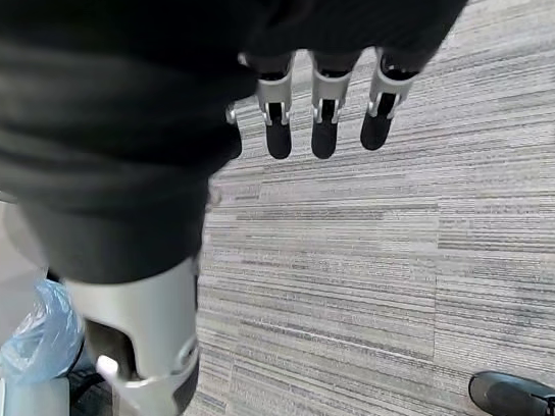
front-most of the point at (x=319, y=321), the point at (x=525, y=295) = point at (x=525, y=295)
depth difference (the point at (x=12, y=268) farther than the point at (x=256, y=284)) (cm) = 53.1
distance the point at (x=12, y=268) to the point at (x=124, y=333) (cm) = 165.8
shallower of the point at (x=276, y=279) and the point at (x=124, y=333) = point at (x=124, y=333)
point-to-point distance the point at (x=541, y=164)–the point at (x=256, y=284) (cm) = 58.5
